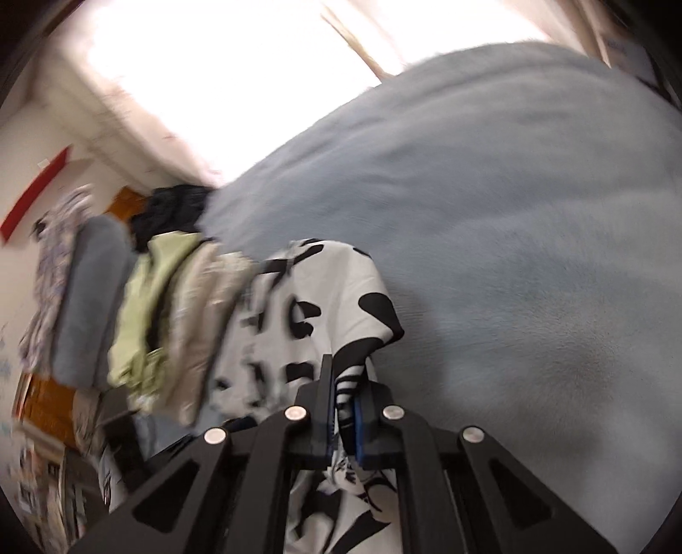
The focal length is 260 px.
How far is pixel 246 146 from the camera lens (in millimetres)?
951

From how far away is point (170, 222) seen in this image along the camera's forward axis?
964 millimetres

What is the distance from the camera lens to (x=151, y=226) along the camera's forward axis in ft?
3.10

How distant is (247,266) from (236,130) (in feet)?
2.90

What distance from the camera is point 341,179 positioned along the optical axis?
1.152 ft

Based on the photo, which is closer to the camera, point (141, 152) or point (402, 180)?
point (402, 180)

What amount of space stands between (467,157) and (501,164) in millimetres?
43

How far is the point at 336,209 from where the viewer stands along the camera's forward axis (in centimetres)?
31.9

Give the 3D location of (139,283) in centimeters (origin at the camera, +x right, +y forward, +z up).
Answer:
(-32.6, 32.7, 1.7)

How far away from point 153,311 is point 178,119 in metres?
1.07

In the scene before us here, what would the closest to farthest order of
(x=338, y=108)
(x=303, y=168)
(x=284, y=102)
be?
1. (x=303, y=168)
2. (x=338, y=108)
3. (x=284, y=102)

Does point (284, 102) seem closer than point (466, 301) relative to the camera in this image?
No

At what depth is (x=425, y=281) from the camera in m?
0.19

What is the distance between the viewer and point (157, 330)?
0.27 meters

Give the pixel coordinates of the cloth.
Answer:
(307,307)

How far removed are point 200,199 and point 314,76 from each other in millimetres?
727

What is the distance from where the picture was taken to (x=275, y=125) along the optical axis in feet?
2.85

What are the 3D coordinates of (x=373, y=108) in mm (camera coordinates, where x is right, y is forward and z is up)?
(71, 479, 415)
